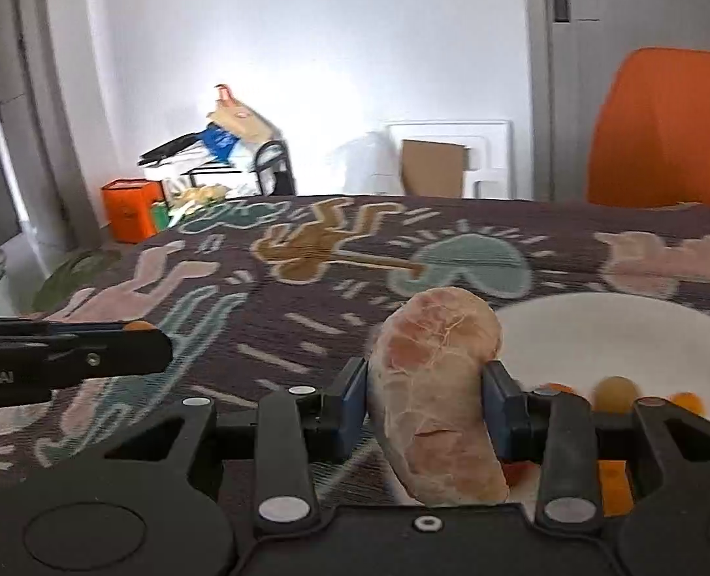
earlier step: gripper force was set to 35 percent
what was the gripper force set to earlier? 35 percent
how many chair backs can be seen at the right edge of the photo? there's just one.
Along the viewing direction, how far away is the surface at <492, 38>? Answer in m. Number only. 1.42
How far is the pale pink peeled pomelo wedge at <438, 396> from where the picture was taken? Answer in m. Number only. 0.12
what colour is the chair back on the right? it's orange.
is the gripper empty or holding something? it's holding something between its jaws.
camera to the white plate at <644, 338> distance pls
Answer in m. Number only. 0.24
